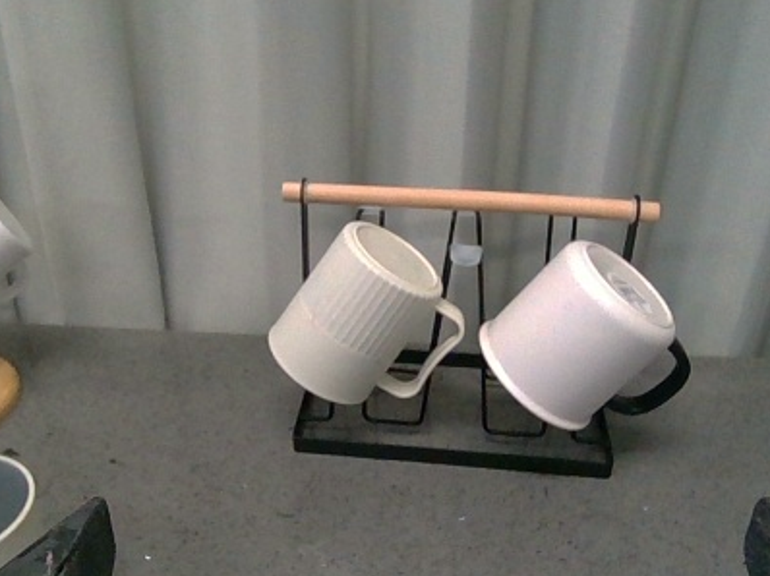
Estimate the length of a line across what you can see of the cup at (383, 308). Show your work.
Physical size ≈ 11.3 cm
Edge pixels: (320, 395), (422, 256)
Size in pixels = √((422 - 320)² + (395 - 256)²) = 172 px
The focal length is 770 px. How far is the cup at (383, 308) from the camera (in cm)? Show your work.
Depth = focal length · physical size / size in pixels = 770 · 11.3 / 172 = 50.6 cm
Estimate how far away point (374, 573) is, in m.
0.458
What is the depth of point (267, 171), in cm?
61.6
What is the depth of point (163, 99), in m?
0.616
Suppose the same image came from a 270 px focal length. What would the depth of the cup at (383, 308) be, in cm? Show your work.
Depth = focal length · physical size / size in pixels = 270 · 11.3 / 172 = 17.7 cm
